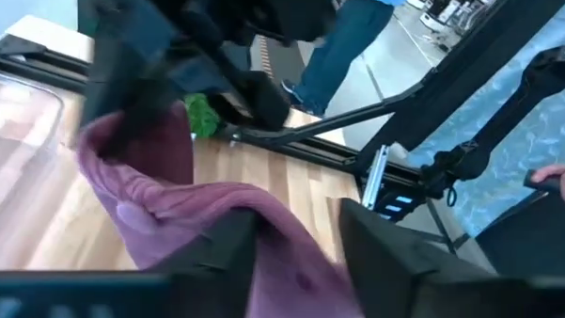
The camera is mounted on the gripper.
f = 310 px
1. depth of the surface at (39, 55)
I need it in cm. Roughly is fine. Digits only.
56
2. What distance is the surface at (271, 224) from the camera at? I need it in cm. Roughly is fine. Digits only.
10
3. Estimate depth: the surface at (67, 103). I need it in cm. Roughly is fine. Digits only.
53
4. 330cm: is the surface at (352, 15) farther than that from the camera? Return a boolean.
false
